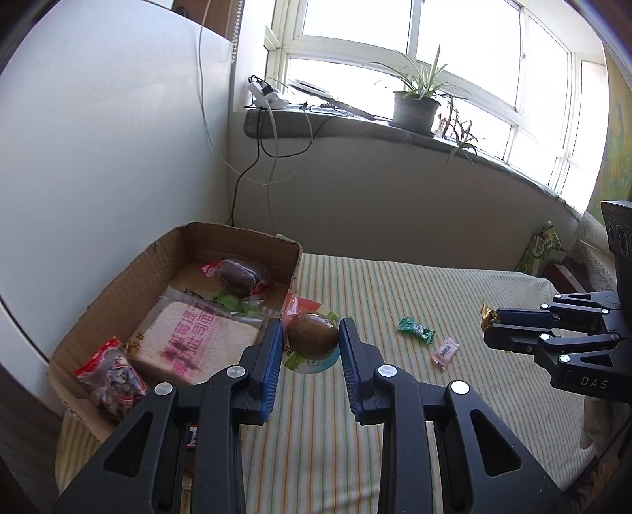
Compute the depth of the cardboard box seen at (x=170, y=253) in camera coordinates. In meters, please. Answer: 0.271 m.
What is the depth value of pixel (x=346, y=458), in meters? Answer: 0.145 m.
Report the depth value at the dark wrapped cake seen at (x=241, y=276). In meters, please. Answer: 0.255 m.
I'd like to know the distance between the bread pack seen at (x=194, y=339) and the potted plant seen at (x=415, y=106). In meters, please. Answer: 0.706 m.
